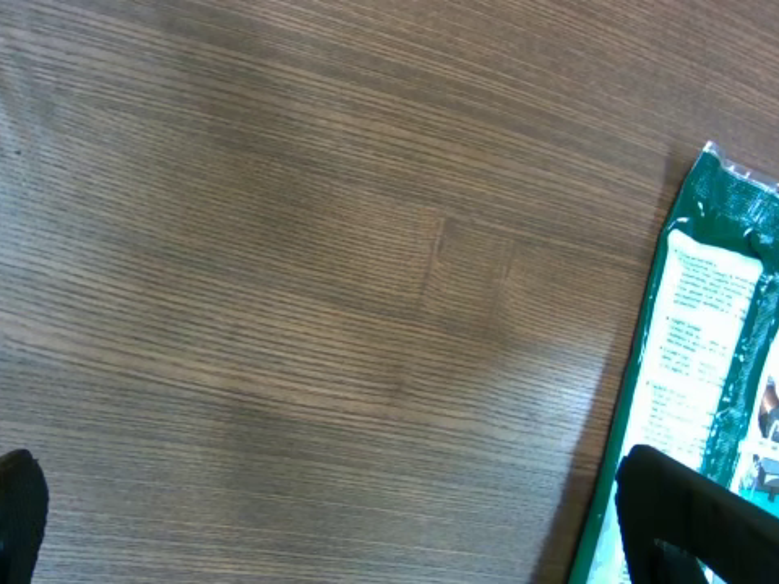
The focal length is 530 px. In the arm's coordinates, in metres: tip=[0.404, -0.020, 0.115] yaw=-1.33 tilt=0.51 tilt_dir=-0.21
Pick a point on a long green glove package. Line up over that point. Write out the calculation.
Long green glove package: at (748, 334)
Going straight down, the gripper lands at: (268, 372)
Error right in the image ~ 0.240 m
Error up in the image ~ 0.014 m
Image right, in the arm's axes = (cos(yaw), sin(yaw)) = (cos(-1.33), sin(-1.33)) = (0.238, -0.971)
Image up, in the arm's axes = (-sin(yaw), cos(yaw)) = (0.971, 0.238)
Move = error right * image right + error up * image up = 0.240 * (0.238, -0.971) + 0.014 * (0.971, 0.238) = (0.071, -0.230) m
Target = tip + move = (0.404, -0.020) + (0.071, -0.230) = (0.475, -0.250) m
Distance to move = sqrt(0.071**2 + (-0.230)**2) = 0.241 m
Lined up before moving (within 0.02 m)? 0.241 >= 0.02, so no
